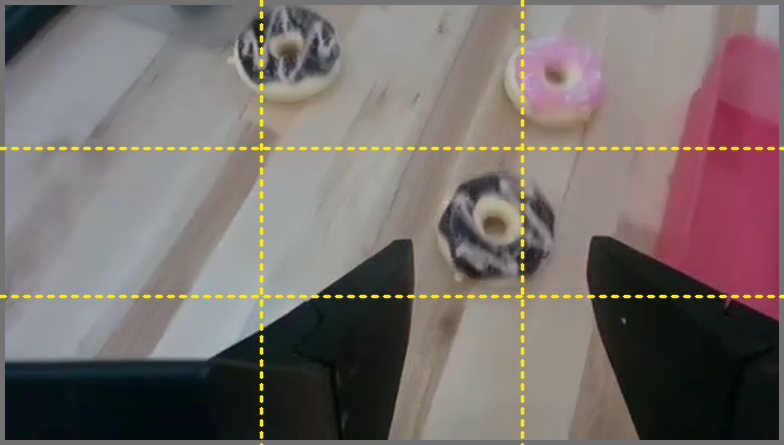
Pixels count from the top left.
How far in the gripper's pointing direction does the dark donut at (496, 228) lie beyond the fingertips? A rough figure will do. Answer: 21 cm
